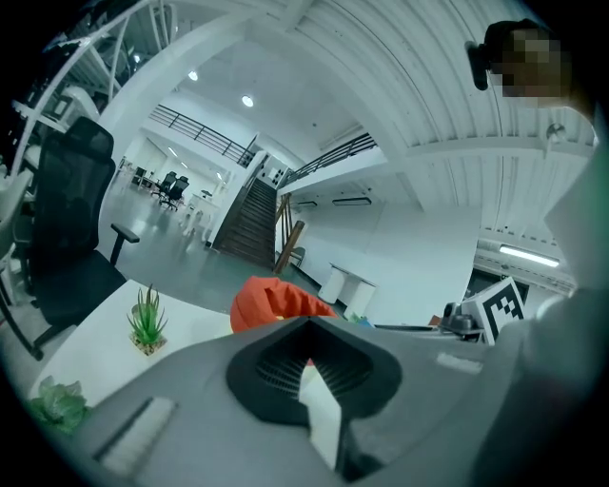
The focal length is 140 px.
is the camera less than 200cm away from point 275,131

No.

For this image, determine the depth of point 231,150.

453.9cm.

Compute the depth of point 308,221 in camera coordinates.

480.3cm.

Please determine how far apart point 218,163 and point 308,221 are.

385.1cm.

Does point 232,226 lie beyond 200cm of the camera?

Yes.

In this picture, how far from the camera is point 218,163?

419.0cm.

